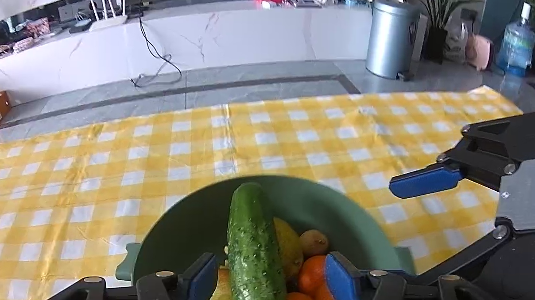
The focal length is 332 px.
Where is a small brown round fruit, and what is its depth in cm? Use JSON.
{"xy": [313, 241], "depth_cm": 29.3}
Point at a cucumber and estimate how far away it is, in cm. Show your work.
Pixel: (256, 270)
Edges: (229, 271), (283, 265)
Size in the image = sqrt((283 - 229)**2 + (271 - 265)**2) = 54 px
Actual size ~ 3.7 cm
Depth = focal length * actual size / size in the image = 332 * 3.7 / 54 = 22.7 cm
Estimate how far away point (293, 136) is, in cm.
48.5
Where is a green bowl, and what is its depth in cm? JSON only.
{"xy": [180, 221], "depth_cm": 27.4}
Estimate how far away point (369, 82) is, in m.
1.561
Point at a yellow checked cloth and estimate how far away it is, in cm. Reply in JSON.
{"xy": [70, 186], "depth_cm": 39.7}
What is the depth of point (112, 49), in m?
1.423
